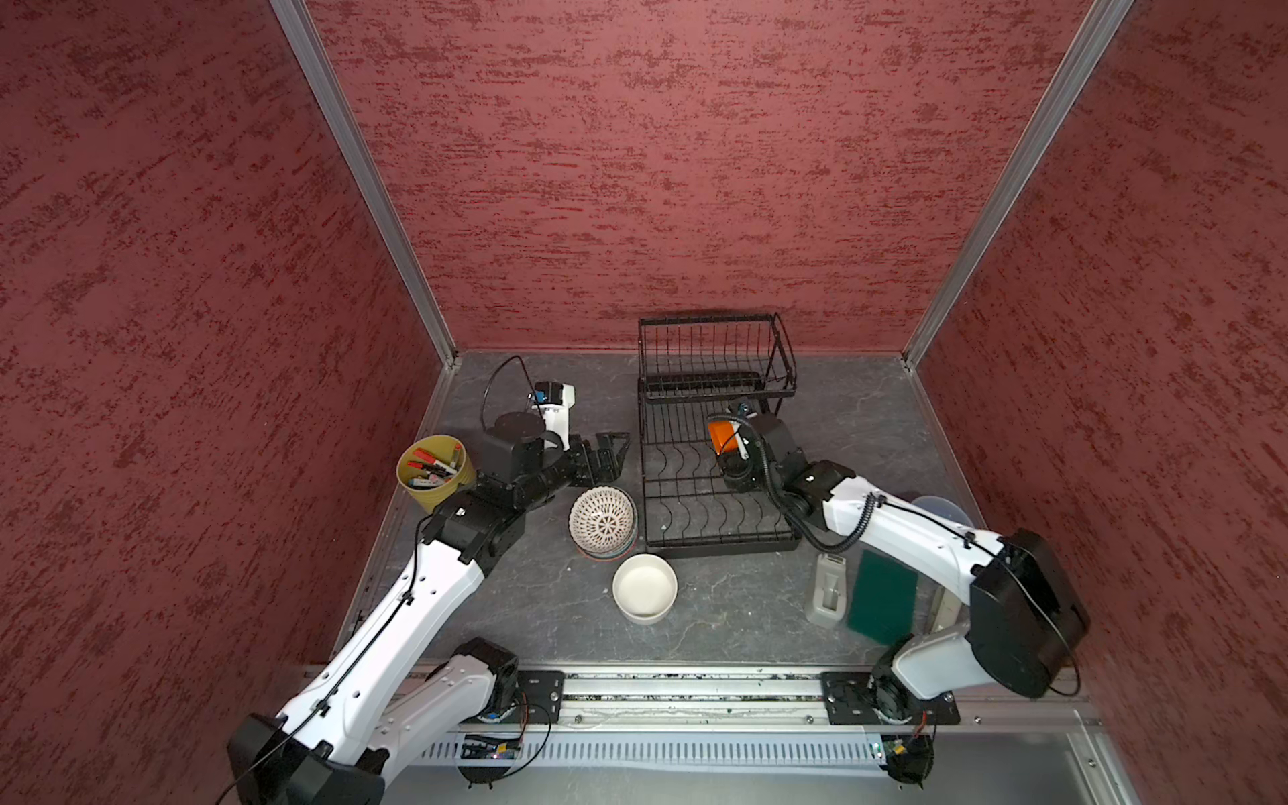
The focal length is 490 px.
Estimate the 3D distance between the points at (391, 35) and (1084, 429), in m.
1.251
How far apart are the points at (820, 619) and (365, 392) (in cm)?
92.0
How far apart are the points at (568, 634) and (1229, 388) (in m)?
0.958
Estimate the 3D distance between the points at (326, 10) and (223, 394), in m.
0.593
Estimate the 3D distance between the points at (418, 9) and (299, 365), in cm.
56.7
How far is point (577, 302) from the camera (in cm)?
115.4
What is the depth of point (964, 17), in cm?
73.4
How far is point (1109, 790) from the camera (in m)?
0.688
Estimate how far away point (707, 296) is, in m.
1.127
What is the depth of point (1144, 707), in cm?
67.3
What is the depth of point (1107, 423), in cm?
73.5
